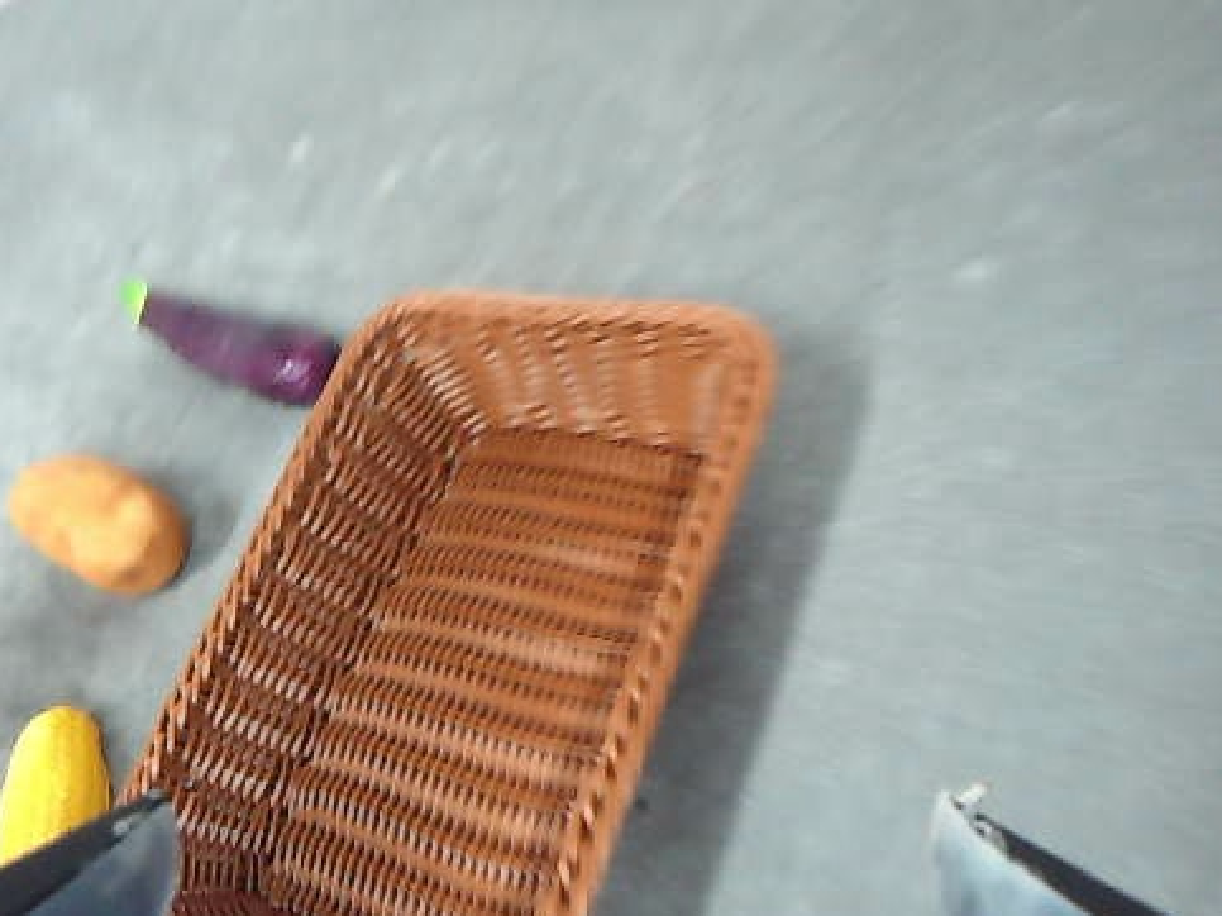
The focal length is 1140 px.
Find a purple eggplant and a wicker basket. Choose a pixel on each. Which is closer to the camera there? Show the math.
Purple eggplant: pixel (284, 360), depth ≈ 53.3 cm
Wicker basket: pixel (395, 747), depth ≈ 44.6 cm
Depths: 44.6 < 53.3
Answer: wicker basket
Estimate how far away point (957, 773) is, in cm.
38.0
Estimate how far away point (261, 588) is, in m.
0.443
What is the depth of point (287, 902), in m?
0.432
